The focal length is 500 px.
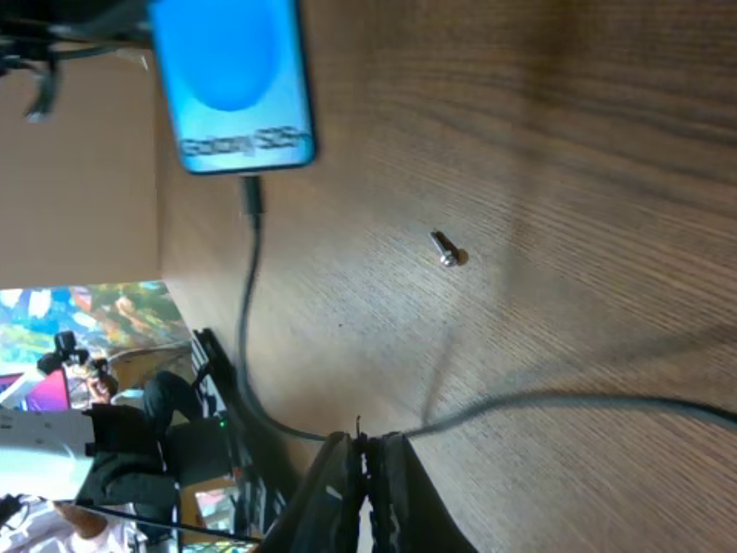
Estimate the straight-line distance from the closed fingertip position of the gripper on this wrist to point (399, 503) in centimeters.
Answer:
3.0

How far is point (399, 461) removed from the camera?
0.253ft

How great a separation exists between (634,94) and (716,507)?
0.435 feet

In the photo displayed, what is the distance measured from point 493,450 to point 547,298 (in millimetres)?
81

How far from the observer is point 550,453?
0.206 meters

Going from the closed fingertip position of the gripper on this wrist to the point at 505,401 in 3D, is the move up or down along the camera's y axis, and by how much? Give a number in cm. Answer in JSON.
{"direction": "down", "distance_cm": 2.1}

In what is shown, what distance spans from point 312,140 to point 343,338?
170 mm

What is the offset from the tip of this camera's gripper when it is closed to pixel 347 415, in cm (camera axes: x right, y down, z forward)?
(-1.3, 6.4, 25.9)

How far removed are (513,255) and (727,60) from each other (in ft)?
0.320

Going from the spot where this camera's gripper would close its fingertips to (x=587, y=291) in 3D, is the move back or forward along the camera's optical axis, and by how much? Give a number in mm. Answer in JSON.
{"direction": "forward", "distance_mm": 90}

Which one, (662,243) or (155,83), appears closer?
(662,243)

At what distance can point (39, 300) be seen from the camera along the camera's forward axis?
7.478 ft

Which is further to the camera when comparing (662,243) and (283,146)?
(283,146)

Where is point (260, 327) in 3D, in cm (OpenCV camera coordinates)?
(-10.7, 5.1, 49.3)

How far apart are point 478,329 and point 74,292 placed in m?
2.577

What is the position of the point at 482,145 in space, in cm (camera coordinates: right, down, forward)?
(5.1, -5.8, 22.2)

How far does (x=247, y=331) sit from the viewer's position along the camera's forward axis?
1.727 ft

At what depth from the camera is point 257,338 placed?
1.657ft

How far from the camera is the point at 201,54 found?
0.217m

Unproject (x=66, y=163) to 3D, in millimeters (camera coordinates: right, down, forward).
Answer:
(-499, -187, 810)

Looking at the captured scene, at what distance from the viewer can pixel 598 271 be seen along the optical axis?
18.1cm

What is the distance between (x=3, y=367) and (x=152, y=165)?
2015mm

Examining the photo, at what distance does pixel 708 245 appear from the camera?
0.490ft

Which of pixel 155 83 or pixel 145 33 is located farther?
pixel 155 83

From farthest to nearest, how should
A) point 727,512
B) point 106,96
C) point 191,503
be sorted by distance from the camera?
point 106,96 > point 191,503 > point 727,512

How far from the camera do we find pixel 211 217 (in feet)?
2.002

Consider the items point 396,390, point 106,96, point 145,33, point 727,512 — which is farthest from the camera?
point 106,96
